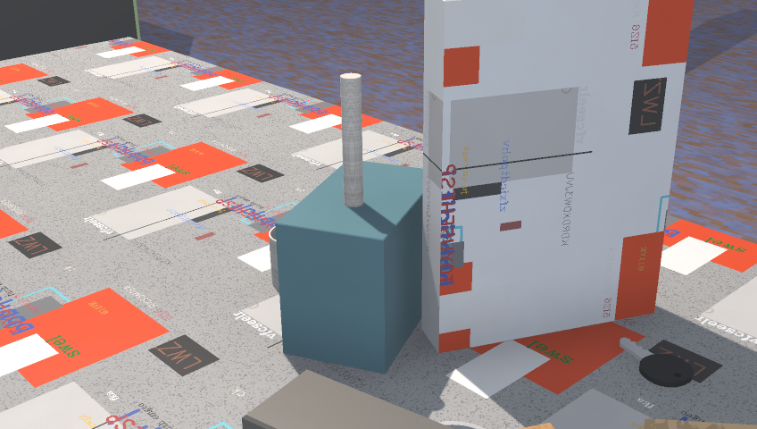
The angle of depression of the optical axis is 24°.
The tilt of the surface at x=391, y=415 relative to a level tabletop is 0°.
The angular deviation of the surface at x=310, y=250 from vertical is 0°.
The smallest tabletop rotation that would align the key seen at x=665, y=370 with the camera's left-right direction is 63°.
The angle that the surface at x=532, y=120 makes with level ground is 90°.
